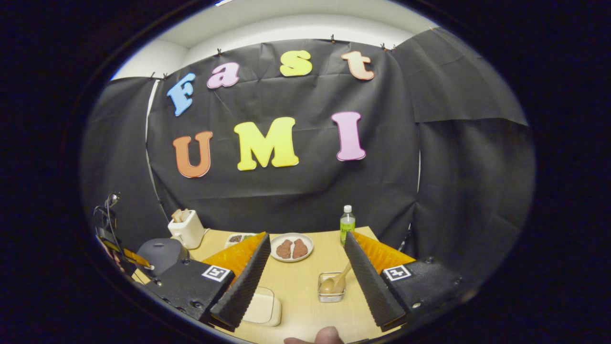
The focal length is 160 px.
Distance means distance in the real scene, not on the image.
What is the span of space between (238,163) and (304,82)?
0.643 m

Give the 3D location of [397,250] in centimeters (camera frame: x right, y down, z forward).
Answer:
(70.7, 65.6, 89.2)

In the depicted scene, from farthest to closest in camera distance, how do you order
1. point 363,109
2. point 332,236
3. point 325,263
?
point 363,109 > point 332,236 > point 325,263

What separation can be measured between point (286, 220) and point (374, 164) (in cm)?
62.3

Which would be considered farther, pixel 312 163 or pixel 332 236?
pixel 312 163

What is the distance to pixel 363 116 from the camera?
2.473 ft

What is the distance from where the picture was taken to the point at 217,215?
32.13 inches

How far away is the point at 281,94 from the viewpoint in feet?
2.431

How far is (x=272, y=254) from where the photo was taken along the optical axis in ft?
1.779

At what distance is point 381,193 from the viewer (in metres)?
0.820

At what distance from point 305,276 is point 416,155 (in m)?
0.928

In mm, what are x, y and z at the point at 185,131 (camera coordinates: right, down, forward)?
(-757, -310, 693)

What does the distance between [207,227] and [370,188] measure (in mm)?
1077

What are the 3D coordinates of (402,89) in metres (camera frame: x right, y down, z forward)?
(0.623, -0.636, 0.693)

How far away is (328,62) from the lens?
69.9 cm

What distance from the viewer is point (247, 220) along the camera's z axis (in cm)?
84.1

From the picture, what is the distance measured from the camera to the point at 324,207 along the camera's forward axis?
845 millimetres

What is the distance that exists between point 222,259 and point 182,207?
104.6 cm

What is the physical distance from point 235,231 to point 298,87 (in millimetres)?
1057

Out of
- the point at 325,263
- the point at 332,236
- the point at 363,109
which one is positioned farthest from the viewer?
the point at 363,109

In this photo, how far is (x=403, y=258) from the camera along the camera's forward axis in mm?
78

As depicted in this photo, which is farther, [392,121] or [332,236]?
[392,121]

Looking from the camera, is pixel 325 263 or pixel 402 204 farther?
pixel 402 204
